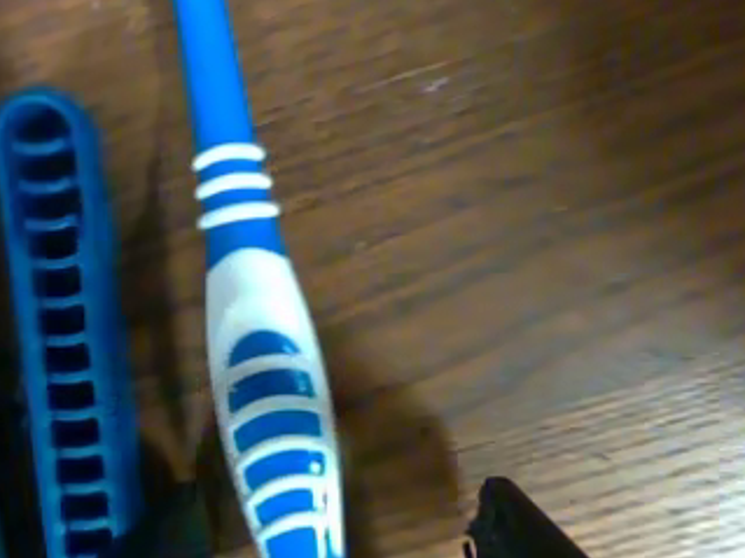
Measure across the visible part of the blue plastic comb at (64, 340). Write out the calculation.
Physical size ≈ 1.1 cm
Edge pixels: (20, 346), (122, 333)
Size in the image = sqrt((122 - 20)^2 + (346 - 333)^2) = 103 px
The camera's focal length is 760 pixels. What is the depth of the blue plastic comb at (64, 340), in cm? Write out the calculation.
Depth = focal length * physical size / size in the image = 760 * 1.1 / 103 = 8.1 cm
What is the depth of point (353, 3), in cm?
9.8
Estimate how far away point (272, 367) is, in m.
0.085
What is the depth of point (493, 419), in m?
0.103
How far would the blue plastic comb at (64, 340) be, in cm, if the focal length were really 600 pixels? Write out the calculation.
Depth = focal length * physical size / size in the image = 600 * 1.1 / 103 = 6.4 cm
